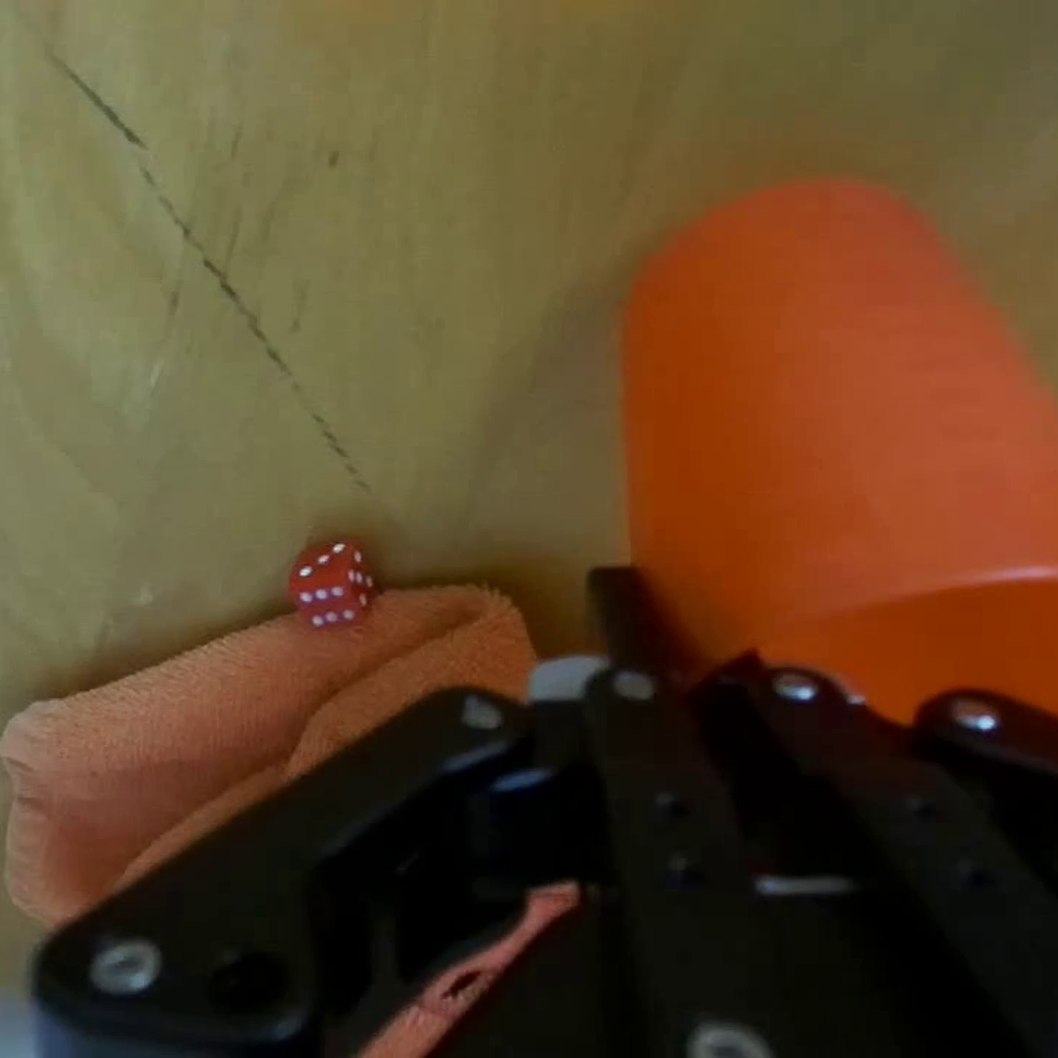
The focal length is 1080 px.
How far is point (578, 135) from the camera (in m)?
0.199
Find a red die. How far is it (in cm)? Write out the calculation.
Pixel: (332, 582)
Edges: (289, 599), (369, 572)
Size in the image = sqrt((369 - 289)^2 + (599 - 572)^2) = 84 px
Actual size ≈ 2.0 cm
Depth = focal length * actual size / size in the image = 1080 * 2.0 / 84 = 25.7 cm
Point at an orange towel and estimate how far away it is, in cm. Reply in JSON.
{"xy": [237, 766], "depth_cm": 29.1}
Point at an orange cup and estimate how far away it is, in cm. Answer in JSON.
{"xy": [854, 428], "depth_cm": 14.9}
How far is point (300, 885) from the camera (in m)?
0.093
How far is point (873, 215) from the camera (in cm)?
18.3
